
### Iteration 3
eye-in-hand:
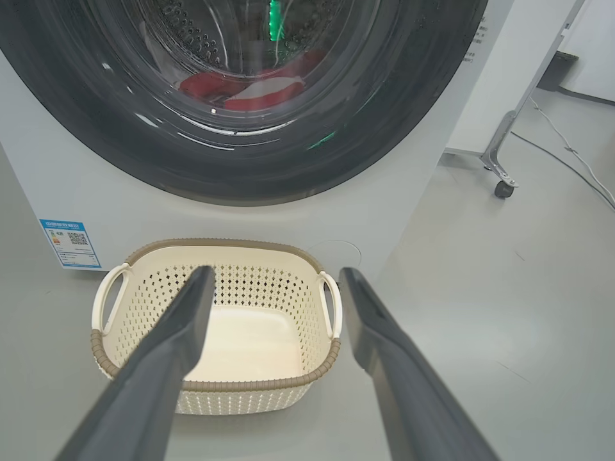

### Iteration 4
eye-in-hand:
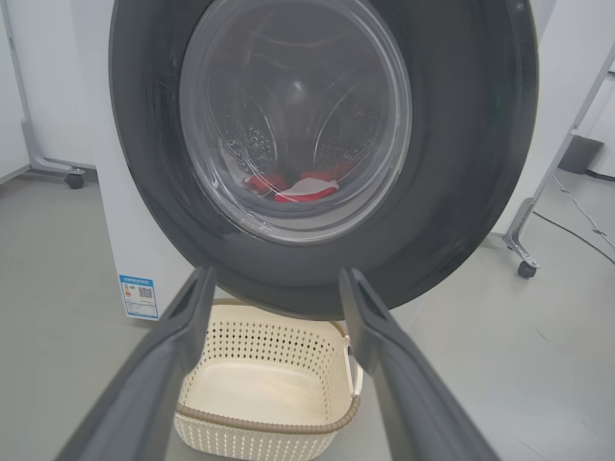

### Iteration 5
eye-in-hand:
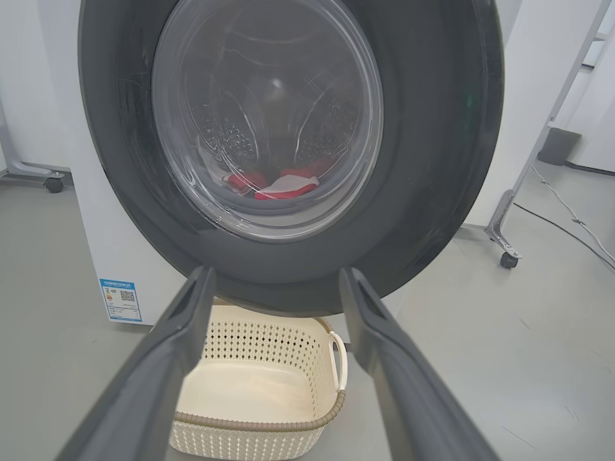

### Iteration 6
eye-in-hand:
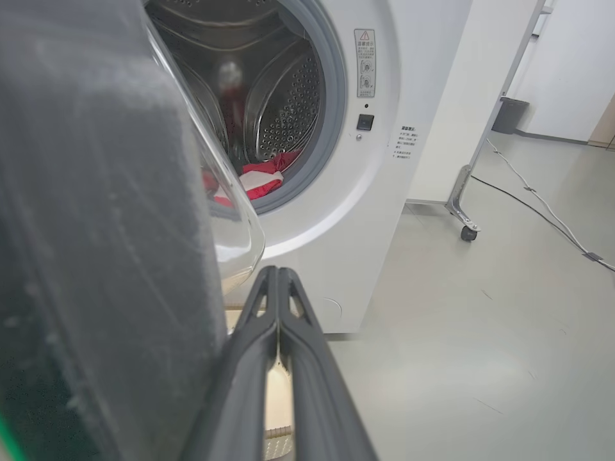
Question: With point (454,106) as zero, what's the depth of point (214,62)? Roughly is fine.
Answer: -433 millimetres.

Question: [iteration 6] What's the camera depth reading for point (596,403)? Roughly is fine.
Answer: It's 671 millimetres away.

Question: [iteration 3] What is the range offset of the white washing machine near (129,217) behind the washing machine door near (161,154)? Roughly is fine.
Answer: The gap is 93 millimetres.

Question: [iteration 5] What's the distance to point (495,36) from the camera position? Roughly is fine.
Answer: That's 232 millimetres.

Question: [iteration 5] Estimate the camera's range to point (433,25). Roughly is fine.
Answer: I'd estimate 247 millimetres.

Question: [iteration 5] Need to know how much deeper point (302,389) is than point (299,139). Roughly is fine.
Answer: 75 millimetres farther.

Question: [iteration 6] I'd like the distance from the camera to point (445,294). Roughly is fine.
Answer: I'd estimate 924 millimetres.

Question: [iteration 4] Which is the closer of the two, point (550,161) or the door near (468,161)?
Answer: The door near (468,161), by the look of it.

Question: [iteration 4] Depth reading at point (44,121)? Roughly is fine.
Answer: Point (44,121) sits about 1021 millimetres away.

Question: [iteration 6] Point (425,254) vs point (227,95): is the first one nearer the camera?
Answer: no

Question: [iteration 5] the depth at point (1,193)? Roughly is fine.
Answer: Close to 1013 millimetres.

